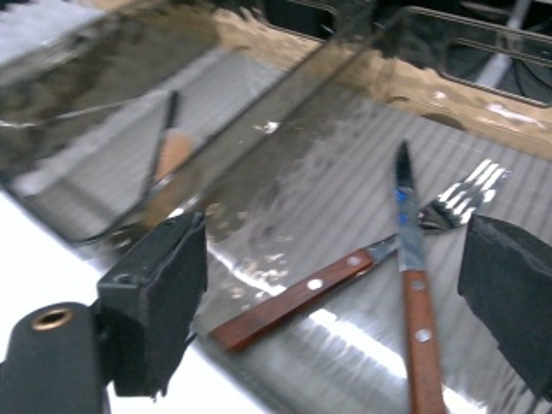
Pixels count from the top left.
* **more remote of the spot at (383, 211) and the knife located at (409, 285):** the spot at (383, 211)
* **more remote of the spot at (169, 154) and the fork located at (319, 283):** the spot at (169, 154)
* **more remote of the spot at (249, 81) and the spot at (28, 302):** the spot at (249, 81)
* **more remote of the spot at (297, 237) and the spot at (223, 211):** the spot at (297, 237)
